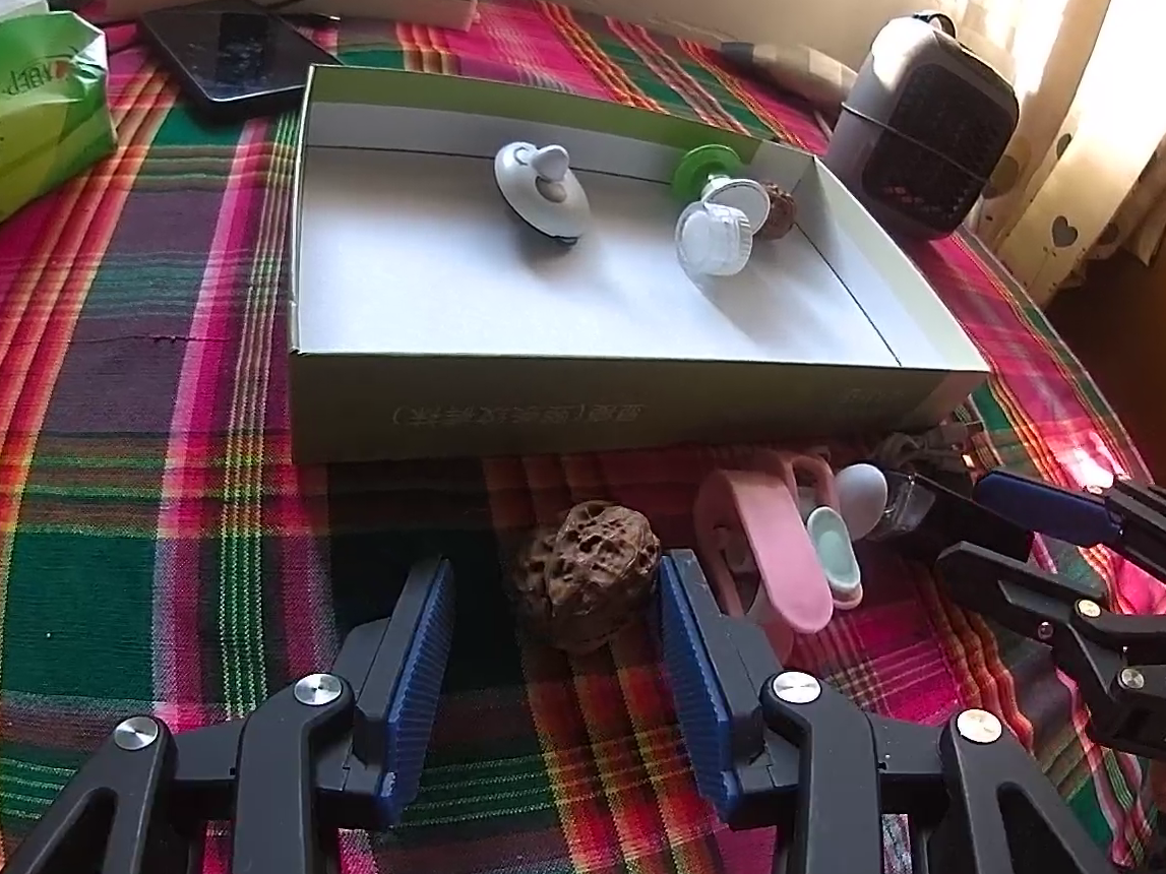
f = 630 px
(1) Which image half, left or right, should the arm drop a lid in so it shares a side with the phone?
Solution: left
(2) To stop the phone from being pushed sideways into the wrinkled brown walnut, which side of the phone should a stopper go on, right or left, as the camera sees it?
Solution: right
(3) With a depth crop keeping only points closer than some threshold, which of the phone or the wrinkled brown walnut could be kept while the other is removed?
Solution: the wrinkled brown walnut
